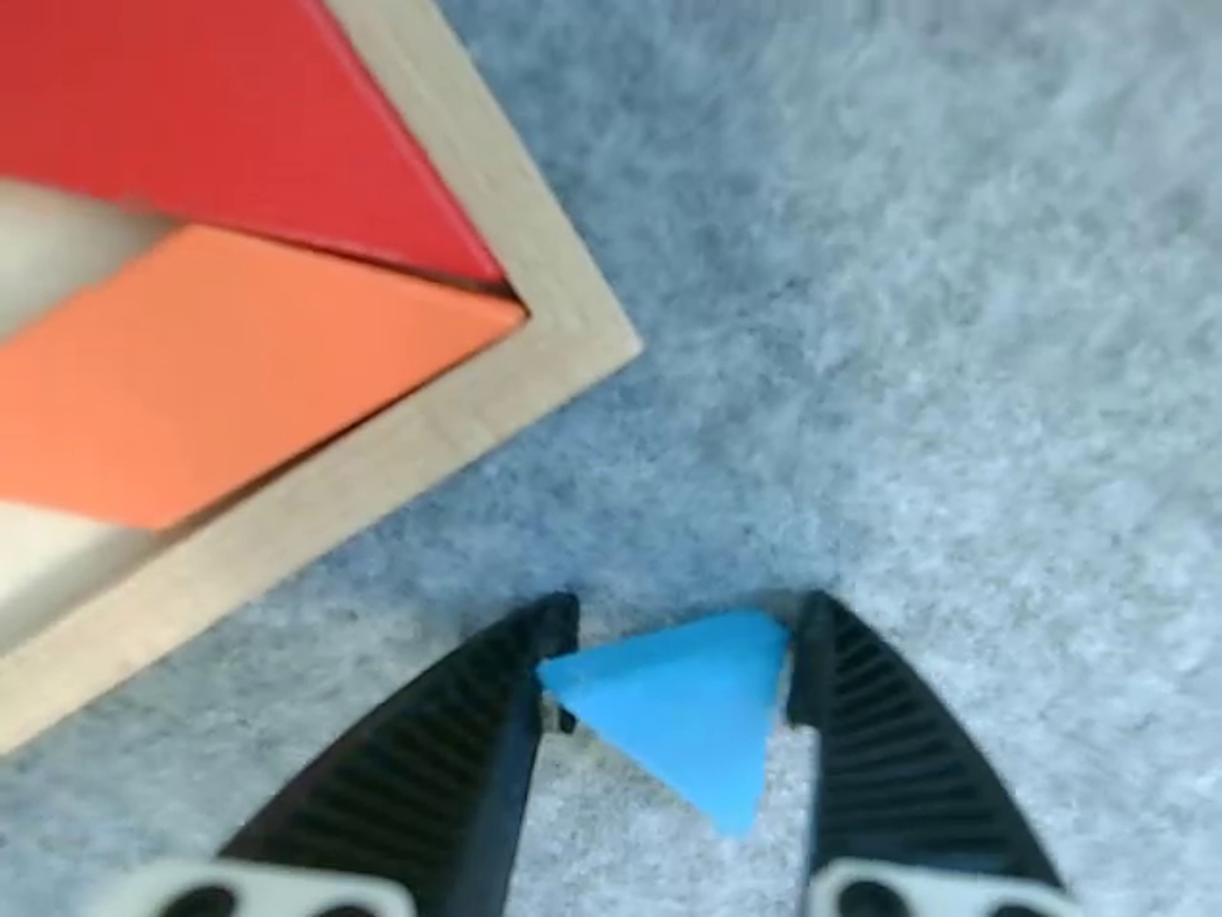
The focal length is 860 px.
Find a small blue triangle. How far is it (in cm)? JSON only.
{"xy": [686, 705], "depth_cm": 10.7}
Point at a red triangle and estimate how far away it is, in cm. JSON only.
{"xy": [231, 115], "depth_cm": 8.3}
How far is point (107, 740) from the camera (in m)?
0.115
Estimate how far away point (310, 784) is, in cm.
8.6
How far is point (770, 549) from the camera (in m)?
0.118
